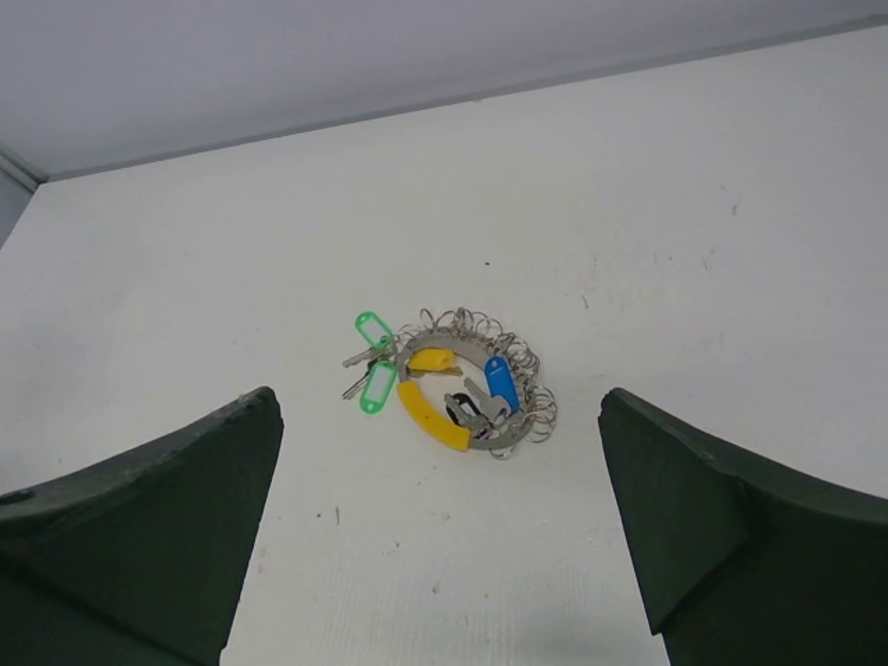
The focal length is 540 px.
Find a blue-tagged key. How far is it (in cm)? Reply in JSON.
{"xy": [501, 385], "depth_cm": 42.5}
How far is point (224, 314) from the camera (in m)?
0.569
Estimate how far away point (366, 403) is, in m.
0.465
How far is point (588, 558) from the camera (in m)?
0.358
